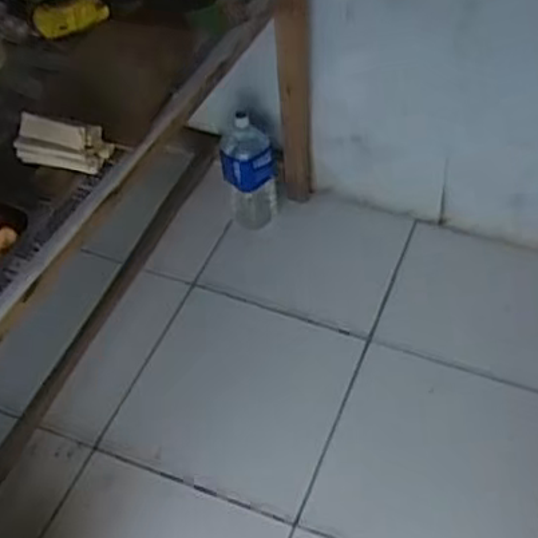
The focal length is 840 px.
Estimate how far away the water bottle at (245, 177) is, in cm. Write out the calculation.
Edge pixels: (236, 111), (262, 226)
True size ≈ 26.1 cm
Size in the image = √((262 - 236)² + (226 - 111)²) = 118 px
Depth = focal length × true size / size in the image = 840 × 26.1 / 118 = 185.8 cm
